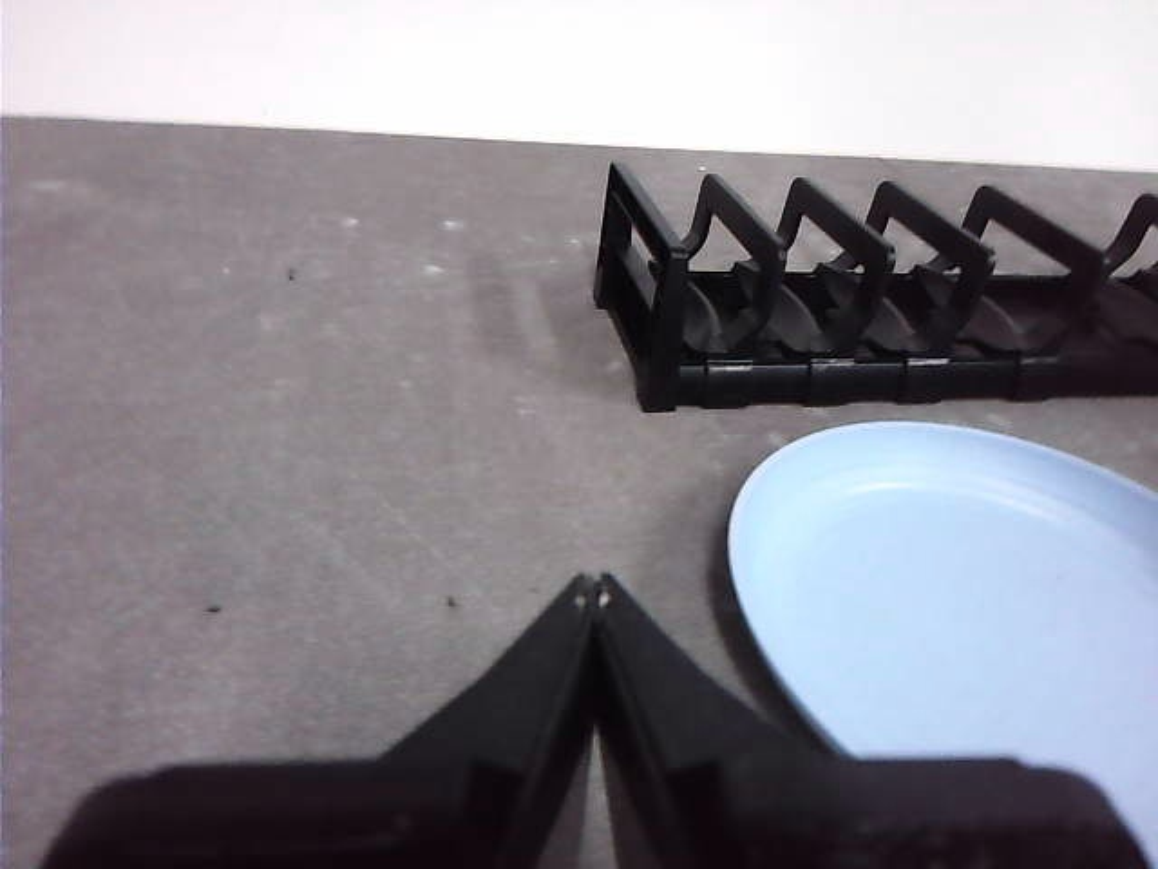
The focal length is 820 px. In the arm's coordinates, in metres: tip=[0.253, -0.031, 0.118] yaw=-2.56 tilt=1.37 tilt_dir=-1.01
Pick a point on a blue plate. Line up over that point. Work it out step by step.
Blue plate: pixel (952, 605)
Where the gripper would land: below the picture
Gap right in the picture ≈ 0.141 m
Gap up in the picture ≈ 0.118 m
Picture right, in the arm's axes = (cos(yaw), sin(yaw)) = (cos(-2.56), sin(-2.56)) = (-0.836, -0.549)
Picture up, in the arm's axes = (-sin(yaw), cos(yaw)) = (0.549, -0.836)
Move = gap right × picture right + gap up × picture up = 0.141 × (-0.836, -0.549) + 0.118 × (0.549, -0.836) = (-0.053, -0.176) m
New position = tip + move = (0.253, -0.031) + (-0.053, -0.176) = (0.200, -0.207) m
Distance to move = √((-0.053)² + (-0.176)²) = 0.184 m
Lined up already (within 0.02 m)? 0.184 ≥ 0.02, so no
